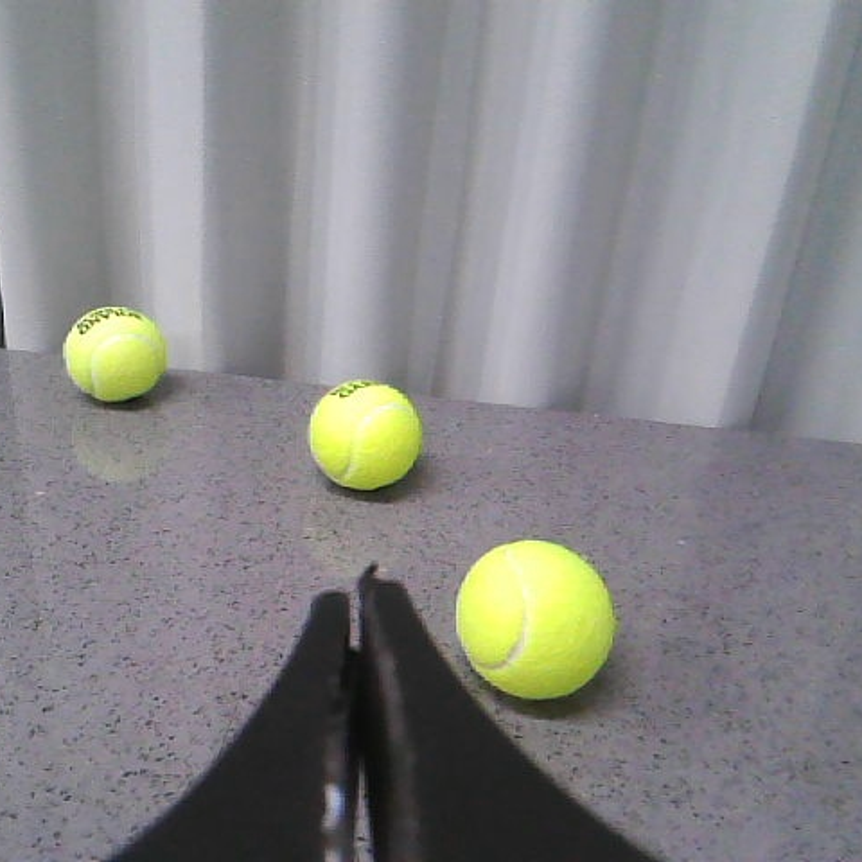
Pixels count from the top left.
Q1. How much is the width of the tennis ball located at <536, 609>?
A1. Probably around 6.5 cm.

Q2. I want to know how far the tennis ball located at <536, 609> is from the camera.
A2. 35.6 cm from the camera.

